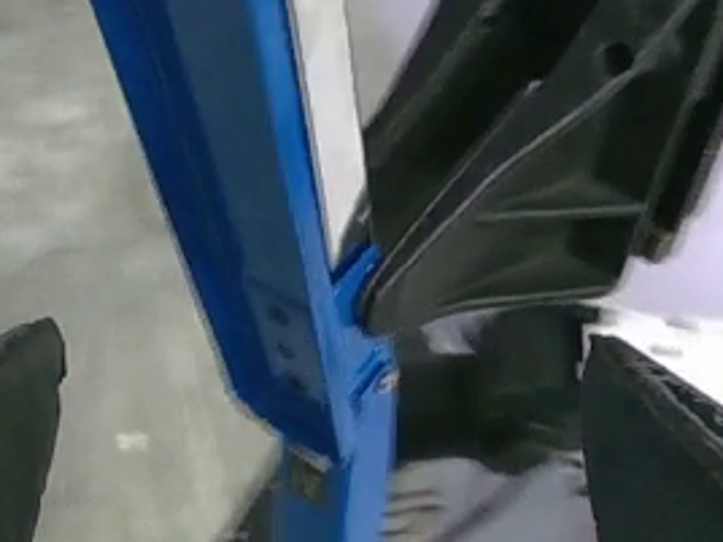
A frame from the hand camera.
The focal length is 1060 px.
Q1. What depth would a depth sensor at the camera report for the surface at (195, 74)? (Unit: inches)
A1. It's about 6.5 inches away.

Q2. What depth would a depth sensor at the camera report for the surface at (597, 400)? (Unit: inches)
A2. It's about 5.4 inches away.

Q3. What depth would a depth sensor at the camera report for the surface at (87, 527)? (Unit: inches)
A3. It's about 17.3 inches away.

Q4. What depth would a depth sensor at the camera report for the surface at (581, 346)? (Unit: inches)
A4. It's about 22.3 inches away.

Q5. What depth would a depth sensor at the camera report for the surface at (31, 365)? (Unit: inches)
A5. It's about 5.3 inches away.

Q6. What depth would a depth sensor at the camera report for the surface at (592, 287)? (Unit: inches)
A6. It's about 10.4 inches away.

Q7. In this image, is the surface at (575, 163) over 6 inches away from the camera? Reply YES or NO.
A7. YES

Q8. How far does the surface at (195, 74) sit from the surface at (592, 287)? (Unit: inches)
A8. The distance is about 5.2 inches.

